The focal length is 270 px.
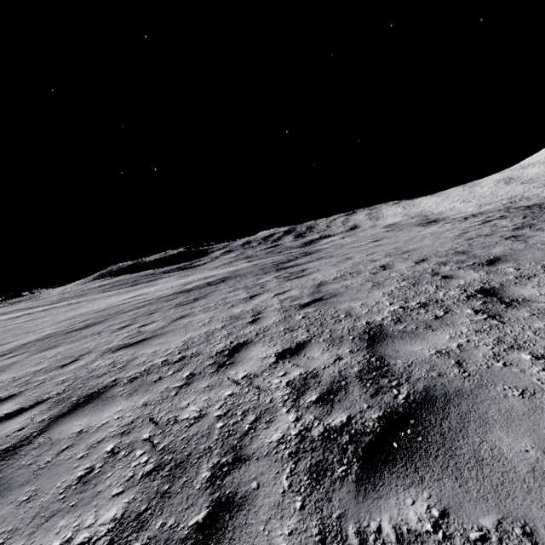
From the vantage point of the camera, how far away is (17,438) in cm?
327

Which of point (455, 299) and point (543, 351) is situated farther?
point (455, 299)

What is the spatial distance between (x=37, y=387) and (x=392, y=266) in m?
8.64

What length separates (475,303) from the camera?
4.04m

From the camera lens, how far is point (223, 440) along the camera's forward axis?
7.91 ft

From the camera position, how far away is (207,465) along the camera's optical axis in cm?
217

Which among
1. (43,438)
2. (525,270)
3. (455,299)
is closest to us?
(43,438)

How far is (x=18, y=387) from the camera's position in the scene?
202 inches

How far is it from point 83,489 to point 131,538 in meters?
0.81

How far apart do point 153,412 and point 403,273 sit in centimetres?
615

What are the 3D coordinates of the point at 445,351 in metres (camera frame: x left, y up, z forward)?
(-1.90, -0.86, 2.99)

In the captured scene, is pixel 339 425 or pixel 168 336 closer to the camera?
pixel 339 425

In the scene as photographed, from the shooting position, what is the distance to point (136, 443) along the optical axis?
265 cm

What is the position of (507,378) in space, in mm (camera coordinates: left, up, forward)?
(-2030, -917, 2357)

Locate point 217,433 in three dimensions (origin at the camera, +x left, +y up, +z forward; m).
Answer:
(0.51, -1.49, 2.52)

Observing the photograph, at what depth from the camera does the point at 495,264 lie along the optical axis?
19.0ft

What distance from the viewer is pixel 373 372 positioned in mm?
2906

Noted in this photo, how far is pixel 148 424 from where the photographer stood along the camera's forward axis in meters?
2.92

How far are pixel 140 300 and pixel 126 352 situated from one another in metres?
11.1

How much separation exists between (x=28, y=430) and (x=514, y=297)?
6.75 meters

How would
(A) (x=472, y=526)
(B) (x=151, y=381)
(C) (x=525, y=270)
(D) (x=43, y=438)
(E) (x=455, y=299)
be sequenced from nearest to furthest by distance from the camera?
(A) (x=472, y=526) → (D) (x=43, y=438) → (B) (x=151, y=381) → (E) (x=455, y=299) → (C) (x=525, y=270)

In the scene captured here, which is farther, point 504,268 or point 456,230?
point 456,230

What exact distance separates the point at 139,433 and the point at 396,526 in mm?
2456
